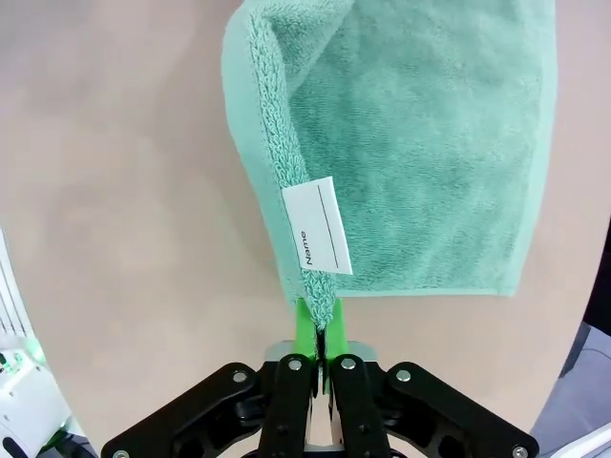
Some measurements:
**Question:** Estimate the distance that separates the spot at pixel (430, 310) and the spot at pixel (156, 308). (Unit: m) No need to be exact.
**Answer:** 0.23 m.

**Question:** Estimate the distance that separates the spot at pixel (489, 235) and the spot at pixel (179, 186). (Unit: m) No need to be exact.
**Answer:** 0.24 m.

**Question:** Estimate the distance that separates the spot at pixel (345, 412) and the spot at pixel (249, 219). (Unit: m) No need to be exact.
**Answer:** 0.18 m.

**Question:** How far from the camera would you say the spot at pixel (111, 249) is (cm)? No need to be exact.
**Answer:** 25 cm.

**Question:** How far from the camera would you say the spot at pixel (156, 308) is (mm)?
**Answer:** 264 mm.

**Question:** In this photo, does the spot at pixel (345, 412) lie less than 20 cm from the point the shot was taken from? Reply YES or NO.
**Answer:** YES.

